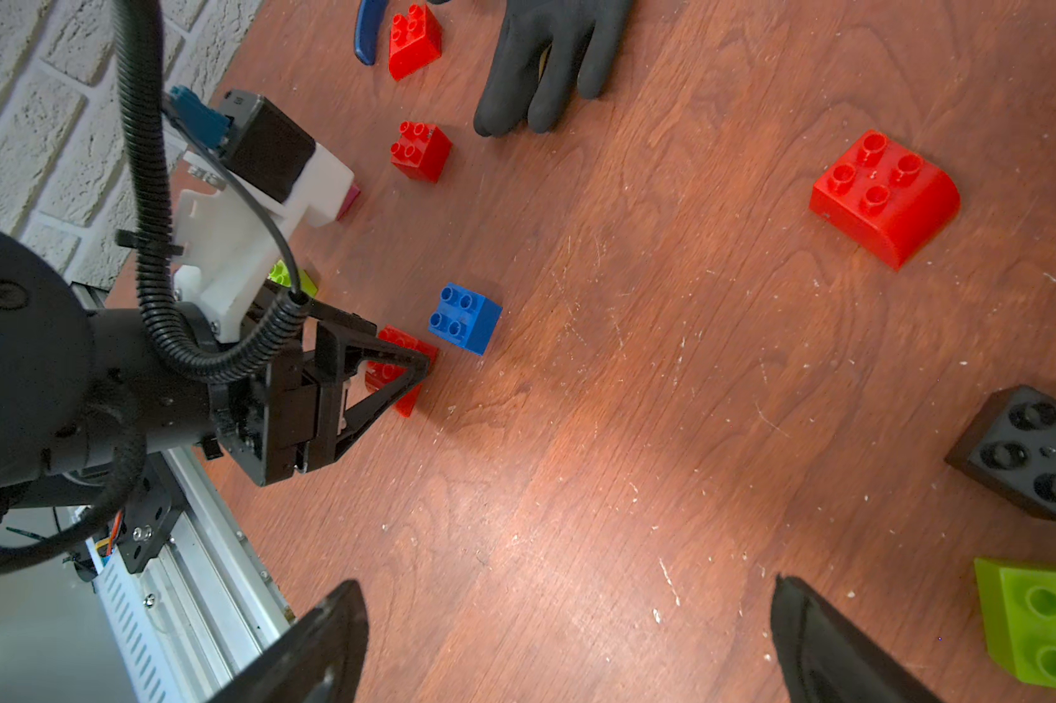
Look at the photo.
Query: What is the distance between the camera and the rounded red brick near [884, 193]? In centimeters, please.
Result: approximately 17.3 centimeters
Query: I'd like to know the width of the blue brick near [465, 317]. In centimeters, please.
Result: approximately 3.7 centimeters
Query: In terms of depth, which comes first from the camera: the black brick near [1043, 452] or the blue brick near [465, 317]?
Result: the black brick
